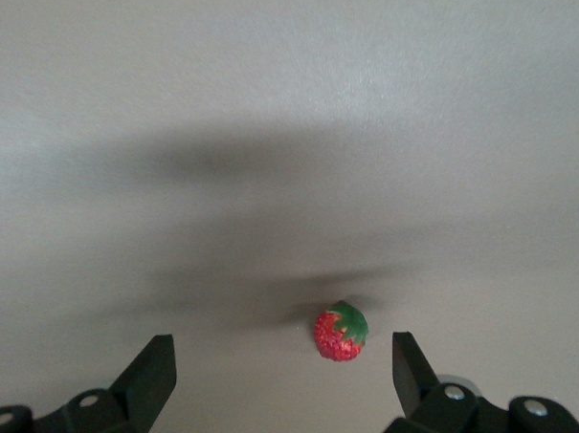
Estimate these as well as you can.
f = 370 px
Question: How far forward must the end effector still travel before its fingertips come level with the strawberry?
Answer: Only counting the approach direction, the strawberry is forward of the fingertip plane by 4.2 centimetres.

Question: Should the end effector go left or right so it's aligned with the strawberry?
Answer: Relative to the end effector, the strawberry falls on the right.

